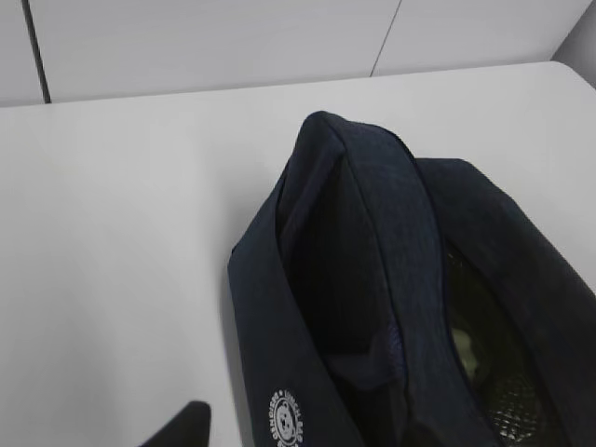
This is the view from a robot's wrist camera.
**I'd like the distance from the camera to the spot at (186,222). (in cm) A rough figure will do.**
Approx. 41 centimetres.

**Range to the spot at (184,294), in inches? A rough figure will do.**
Approx. 14 inches.

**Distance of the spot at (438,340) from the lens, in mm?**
Approx. 188 millimetres.

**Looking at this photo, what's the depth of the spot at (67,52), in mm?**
Approx. 431 millimetres.

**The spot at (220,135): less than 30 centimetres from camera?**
No.

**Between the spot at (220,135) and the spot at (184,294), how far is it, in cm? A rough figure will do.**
Approx. 18 centimetres.

